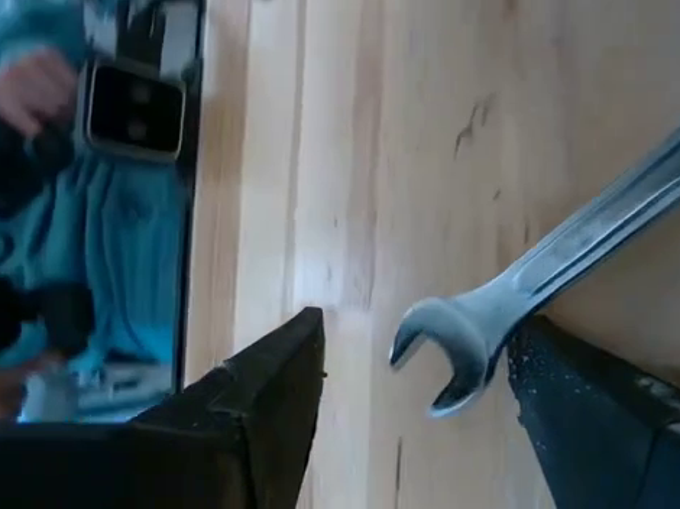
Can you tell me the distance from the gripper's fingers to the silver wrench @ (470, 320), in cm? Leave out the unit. 2.0
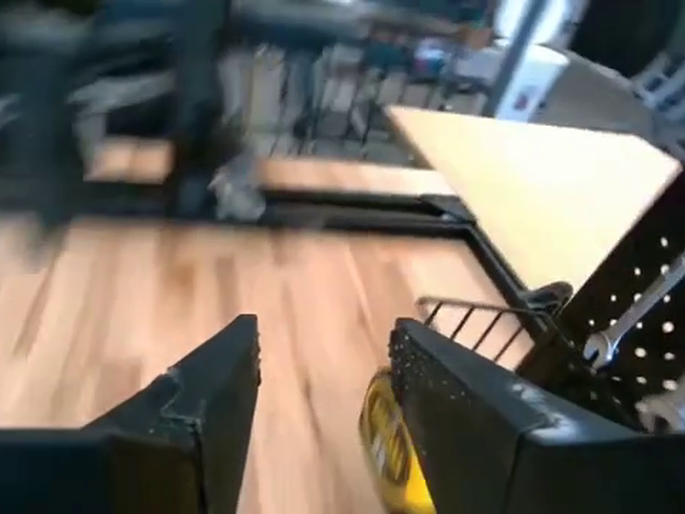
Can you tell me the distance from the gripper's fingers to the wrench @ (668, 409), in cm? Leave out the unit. 30.1
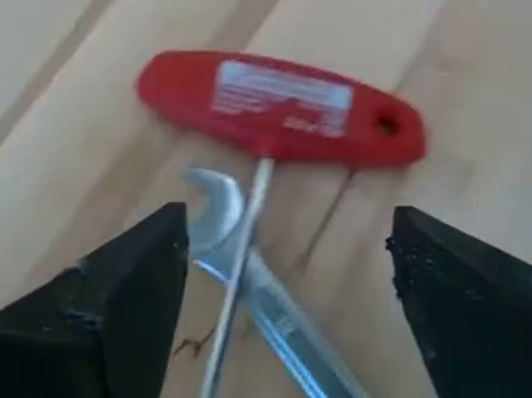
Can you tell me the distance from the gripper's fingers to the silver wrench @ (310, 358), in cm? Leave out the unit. 3.7
